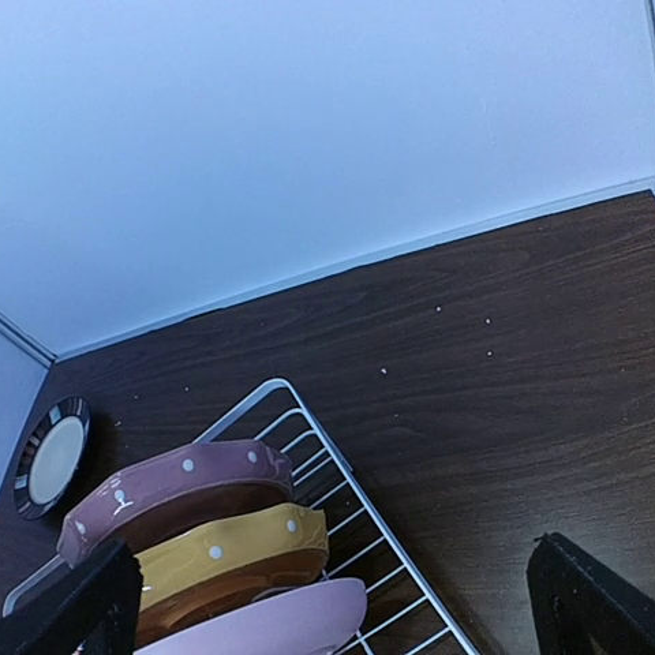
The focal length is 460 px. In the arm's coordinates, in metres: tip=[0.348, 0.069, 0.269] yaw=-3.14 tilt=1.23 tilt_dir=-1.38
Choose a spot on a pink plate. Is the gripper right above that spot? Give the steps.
Pink plate: pixel (311, 620)
Going straight down, the gripper lands at: (510, 630)
Offset right in the image ~ -0.076 m
Offset up in the image ~ 0.007 m
Image right, in the arm's axes = (cos(yaw), sin(yaw)) = (cos(-3.14), sin(-3.14)) = (-1.000, -0.002)
Image up, in the arm's axes = (-sin(yaw), cos(yaw)) = (0.002, -1.000)
Move = offset right * image right + offset up * image up = -0.076 * (-1.000, -0.002) + 0.007 * (0.002, -1.000) = (0.076, -0.007) m
Goal = tip + move = (0.348, 0.069) + (0.076, -0.007) = (0.424, 0.062) m
Length of the move = sqrt(0.076**2 + (-0.007)**2) = 0.076 m
Lined up (within 0.02 m)? 0.076 >= 0.02, so no
